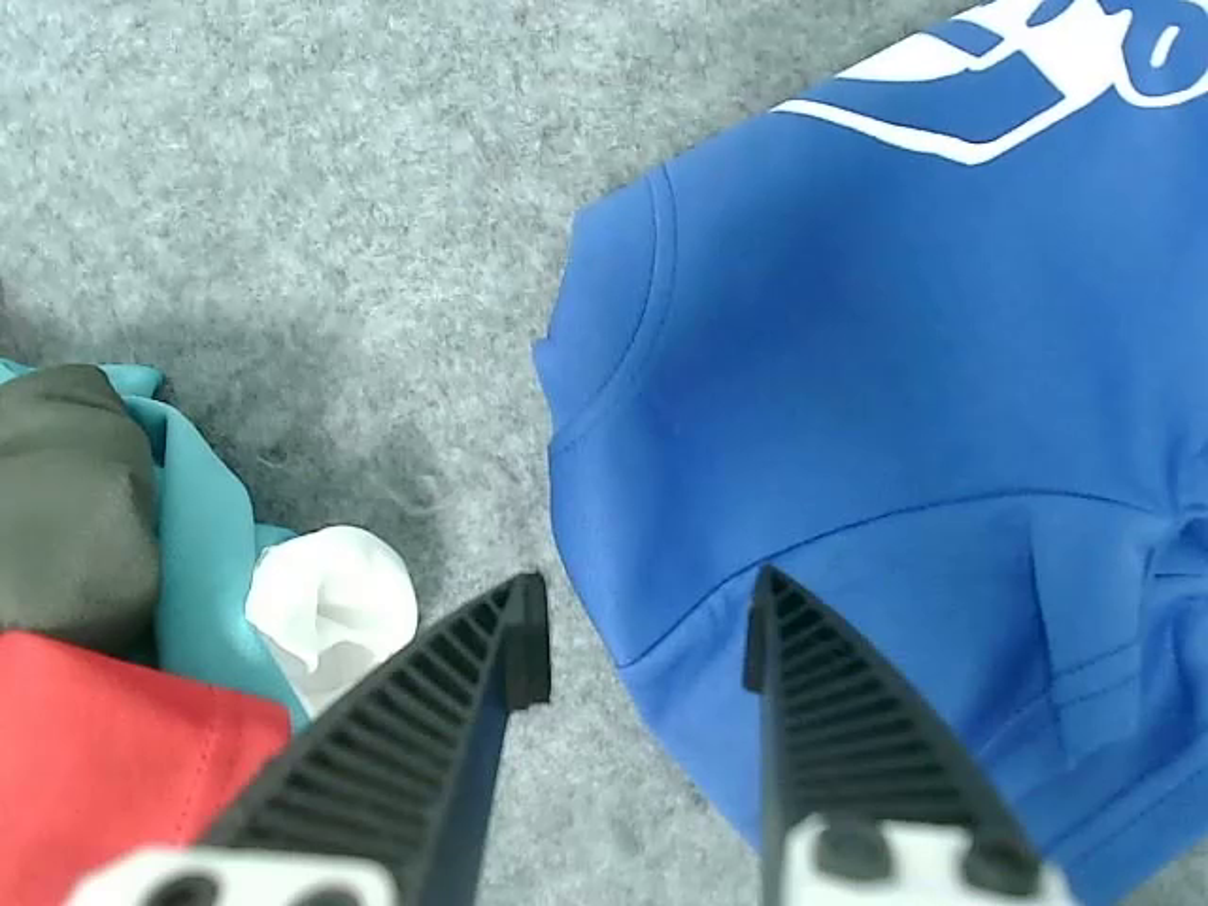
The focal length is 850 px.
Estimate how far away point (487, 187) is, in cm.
23.8
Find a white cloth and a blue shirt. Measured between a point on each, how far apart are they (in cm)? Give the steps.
White cloth: pixel (333, 608), depth ≈ 19.6 cm
Blue shirt: pixel (878, 348), depth ≈ 20.8 cm
Difference in the image plane ≈ 14.3 cm
Depth difference = 20.8 - 19.6 = 1.2 cm
Straight-line distance = sqrt(difference in the image plane^2 + depth difference^2) = sqrt(14.3^2 + 1.2^2) = 14.4 cm
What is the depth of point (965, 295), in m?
0.208
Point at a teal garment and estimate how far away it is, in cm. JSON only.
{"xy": [212, 538], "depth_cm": 19.5}
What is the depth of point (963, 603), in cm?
19.4
